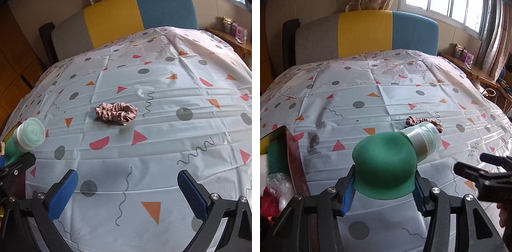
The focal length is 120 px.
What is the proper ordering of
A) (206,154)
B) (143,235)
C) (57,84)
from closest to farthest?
(143,235), (206,154), (57,84)

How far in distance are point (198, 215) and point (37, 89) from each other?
0.739m

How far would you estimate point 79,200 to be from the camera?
0.145m

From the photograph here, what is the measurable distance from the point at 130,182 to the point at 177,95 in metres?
0.178

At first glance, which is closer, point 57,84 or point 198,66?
point 198,66

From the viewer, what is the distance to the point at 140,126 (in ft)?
0.639

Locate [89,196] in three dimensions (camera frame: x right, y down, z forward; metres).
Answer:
(-0.055, 0.102, 0.147)

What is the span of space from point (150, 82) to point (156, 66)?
0.249ft

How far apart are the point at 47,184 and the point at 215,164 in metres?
0.287

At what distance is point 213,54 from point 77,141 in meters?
0.429

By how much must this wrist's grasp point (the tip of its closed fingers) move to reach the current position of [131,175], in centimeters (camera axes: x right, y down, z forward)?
(0.4, 2.1, 2.7)

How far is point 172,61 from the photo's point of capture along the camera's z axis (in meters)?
0.289

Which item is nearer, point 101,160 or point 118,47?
point 101,160

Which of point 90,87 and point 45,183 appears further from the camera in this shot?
point 90,87

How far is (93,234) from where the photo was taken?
0.360ft

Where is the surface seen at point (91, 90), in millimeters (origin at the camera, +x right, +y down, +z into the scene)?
(-91, -95, 298)

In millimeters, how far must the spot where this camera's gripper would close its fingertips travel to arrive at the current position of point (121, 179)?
40

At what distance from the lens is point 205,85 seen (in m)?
0.212

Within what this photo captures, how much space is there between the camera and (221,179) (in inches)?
4.41

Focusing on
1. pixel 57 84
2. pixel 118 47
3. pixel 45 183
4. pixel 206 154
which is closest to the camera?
pixel 206 154

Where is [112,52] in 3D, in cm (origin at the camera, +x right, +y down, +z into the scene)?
(-6.0, -33.4, 46.8)

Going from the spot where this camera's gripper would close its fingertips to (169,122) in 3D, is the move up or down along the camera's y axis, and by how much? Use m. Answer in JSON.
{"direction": "up", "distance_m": 0.052}

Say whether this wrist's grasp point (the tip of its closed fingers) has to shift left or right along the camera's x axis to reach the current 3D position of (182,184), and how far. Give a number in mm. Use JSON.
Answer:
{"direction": "right", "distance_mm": 48}

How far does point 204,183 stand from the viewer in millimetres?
119

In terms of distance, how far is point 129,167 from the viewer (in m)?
0.161

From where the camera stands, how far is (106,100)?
0.257 m

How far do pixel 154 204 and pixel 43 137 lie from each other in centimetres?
15.6
